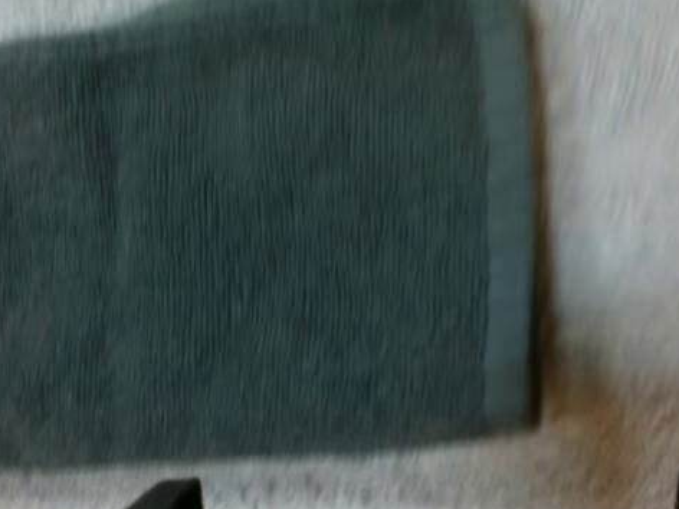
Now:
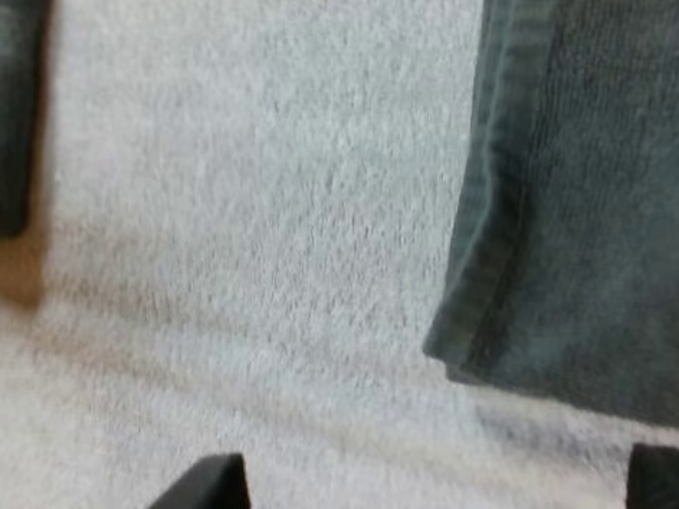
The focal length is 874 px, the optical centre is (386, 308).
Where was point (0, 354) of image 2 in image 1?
out of view
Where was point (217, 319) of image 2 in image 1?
out of view
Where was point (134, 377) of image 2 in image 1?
out of view
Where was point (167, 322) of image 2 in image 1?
out of view
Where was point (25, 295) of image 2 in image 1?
out of view
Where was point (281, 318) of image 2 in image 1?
out of view
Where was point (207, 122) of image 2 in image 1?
out of view
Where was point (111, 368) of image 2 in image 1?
out of view
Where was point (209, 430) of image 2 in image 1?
out of view
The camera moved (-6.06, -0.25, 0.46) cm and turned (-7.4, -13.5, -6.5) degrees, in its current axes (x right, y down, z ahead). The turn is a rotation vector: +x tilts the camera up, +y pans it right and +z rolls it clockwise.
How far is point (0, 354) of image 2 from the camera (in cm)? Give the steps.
Match in image 1: out of view, so can't triangulate
Estimated depth ~ 47.1 cm
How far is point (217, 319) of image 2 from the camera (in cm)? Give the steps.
Match in image 1: out of view, so can't triangulate
Estimated depth ~ 38.1 cm
